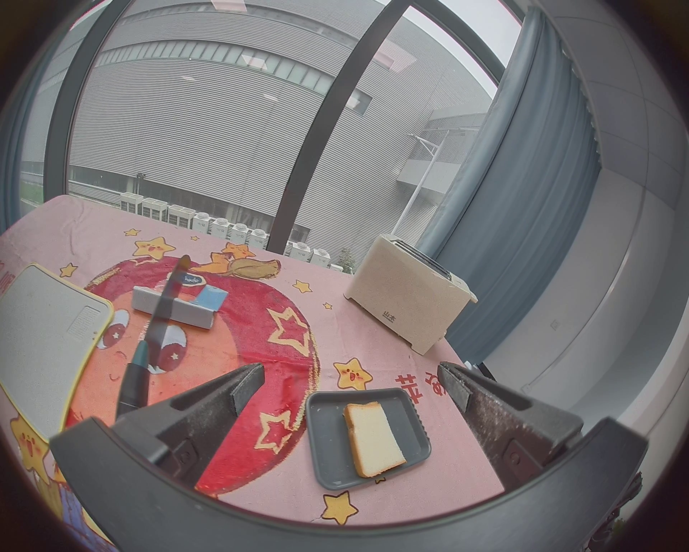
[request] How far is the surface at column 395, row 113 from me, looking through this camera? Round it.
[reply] approximately 57 centimetres
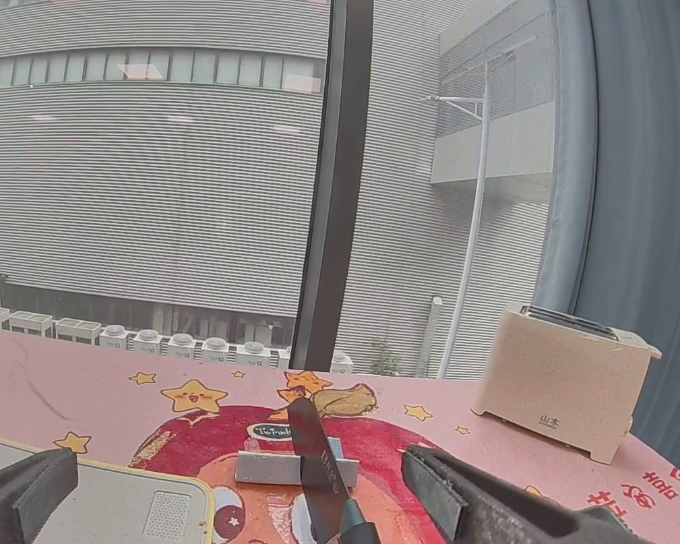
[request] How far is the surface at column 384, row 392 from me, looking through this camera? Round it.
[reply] approximately 56 centimetres
